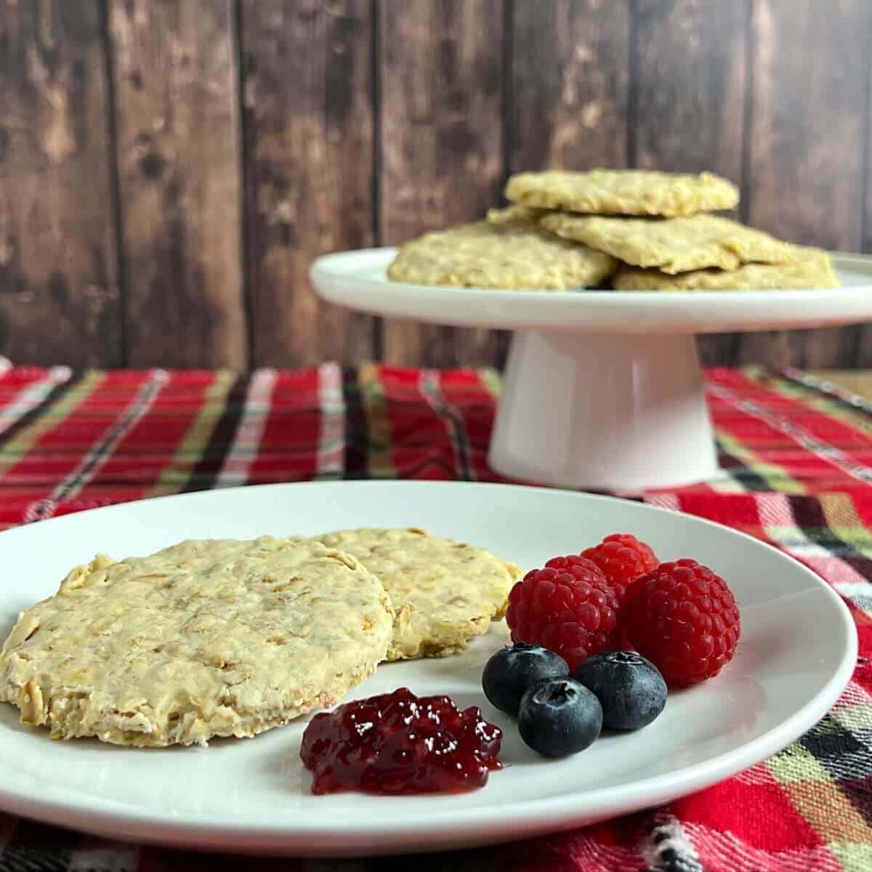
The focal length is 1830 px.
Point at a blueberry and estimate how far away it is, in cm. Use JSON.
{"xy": [624, 688], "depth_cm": 34.3}
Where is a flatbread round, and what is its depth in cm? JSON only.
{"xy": [672, 241], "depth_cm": 51.1}
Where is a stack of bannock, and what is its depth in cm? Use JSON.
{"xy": [611, 239], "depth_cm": 50.8}
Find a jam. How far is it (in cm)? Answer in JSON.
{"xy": [400, 746], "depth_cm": 32.7}
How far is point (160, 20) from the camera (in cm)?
71.9
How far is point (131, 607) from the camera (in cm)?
36.7
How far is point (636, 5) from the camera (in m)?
0.732
